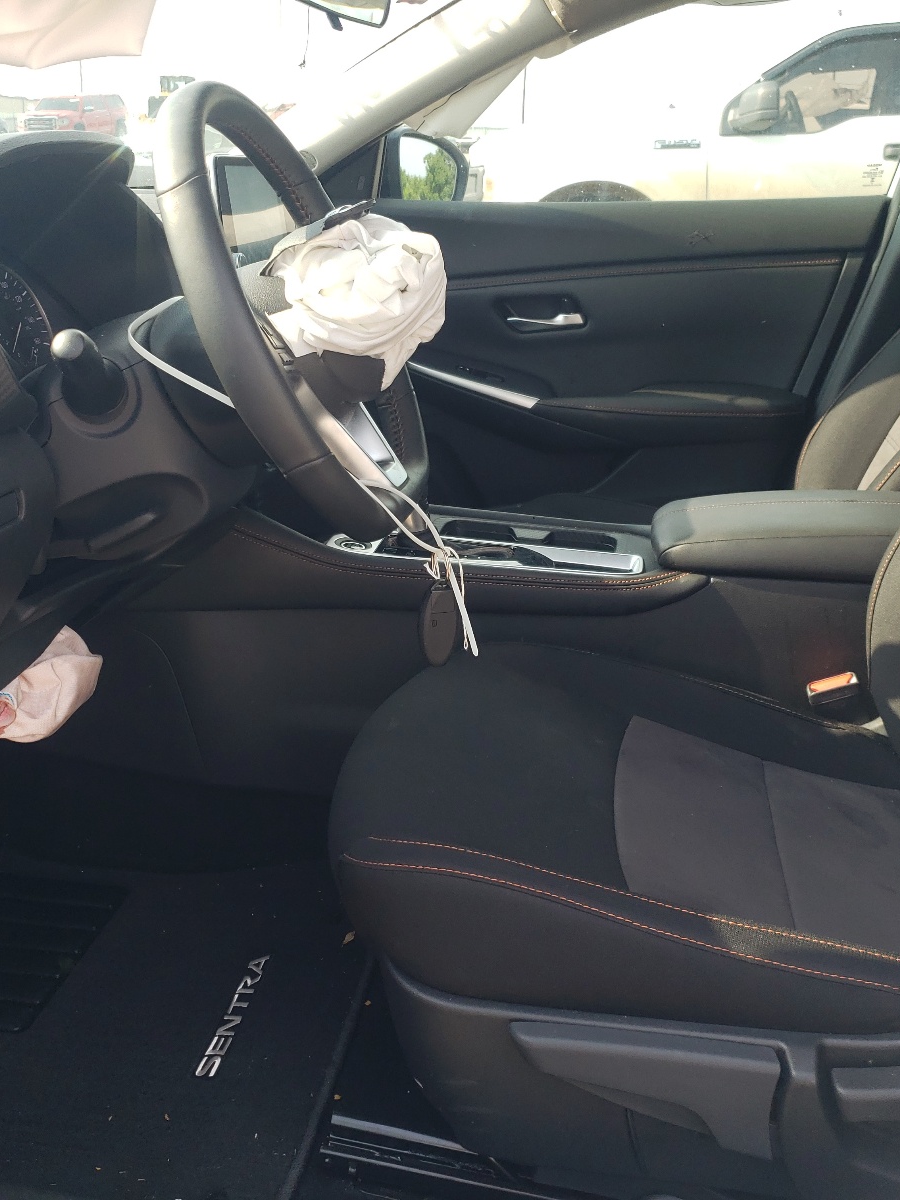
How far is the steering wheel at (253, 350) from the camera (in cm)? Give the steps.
Endpoints: (183, 88), (383, 536)
Actual size ≈ 38.3 cm
Size in the image = √((383 − 183)² + (536 − 88)²) = 491 px
Focal length ≈ 1200 px
Depth = focal length × actual size / size in the image = 1200 × 38.3 / 491 = 93.6 cm
